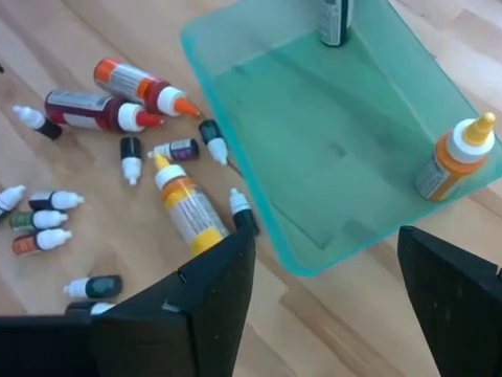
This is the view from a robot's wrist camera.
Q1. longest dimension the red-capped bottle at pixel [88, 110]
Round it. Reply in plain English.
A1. The real-world length of the red-capped bottle at pixel [88, 110] comes to approximately 12 cm.

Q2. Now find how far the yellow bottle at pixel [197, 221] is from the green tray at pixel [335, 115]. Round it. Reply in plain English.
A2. The Euclidean distance from the green tray at pixel [335, 115] to the yellow bottle at pixel [197, 221] measures 17 cm.

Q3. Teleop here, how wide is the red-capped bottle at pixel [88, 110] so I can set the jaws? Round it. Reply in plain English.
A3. The red-capped bottle at pixel [88, 110] has a width of 3 cm.

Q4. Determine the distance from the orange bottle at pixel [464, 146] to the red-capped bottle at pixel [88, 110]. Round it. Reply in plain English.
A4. distance from the orange bottle at pixel [464, 146] to the red-capped bottle at pixel [88, 110] is roughly 34 cm

